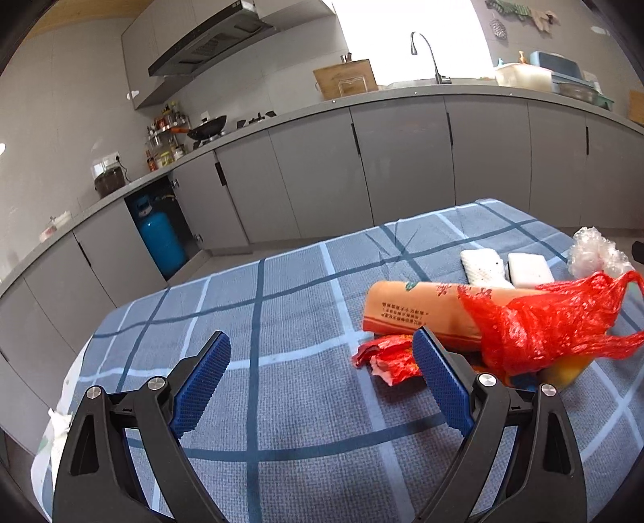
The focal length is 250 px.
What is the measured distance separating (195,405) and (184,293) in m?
0.39

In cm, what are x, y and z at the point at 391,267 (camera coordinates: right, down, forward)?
(9.4, 0.4, 31.2)

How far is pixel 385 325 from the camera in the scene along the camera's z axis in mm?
202

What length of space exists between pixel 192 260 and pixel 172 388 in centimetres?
186.2

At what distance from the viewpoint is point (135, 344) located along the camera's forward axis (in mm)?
300

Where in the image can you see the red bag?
(551,322)

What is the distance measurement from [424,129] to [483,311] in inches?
41.29

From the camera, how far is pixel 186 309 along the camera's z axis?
1.172 feet

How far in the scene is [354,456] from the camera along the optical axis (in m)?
0.14

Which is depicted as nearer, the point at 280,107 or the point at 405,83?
the point at 405,83

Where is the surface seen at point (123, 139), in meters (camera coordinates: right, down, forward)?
(-1.633, -1.040, 1.392)

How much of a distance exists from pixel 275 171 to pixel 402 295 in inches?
47.61

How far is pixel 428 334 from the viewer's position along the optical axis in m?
0.10

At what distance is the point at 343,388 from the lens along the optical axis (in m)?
0.19

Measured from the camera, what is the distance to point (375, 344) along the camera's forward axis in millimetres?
168

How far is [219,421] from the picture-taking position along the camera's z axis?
18.6cm

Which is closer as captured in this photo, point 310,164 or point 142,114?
point 310,164

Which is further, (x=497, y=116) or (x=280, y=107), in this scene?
(x=280, y=107)
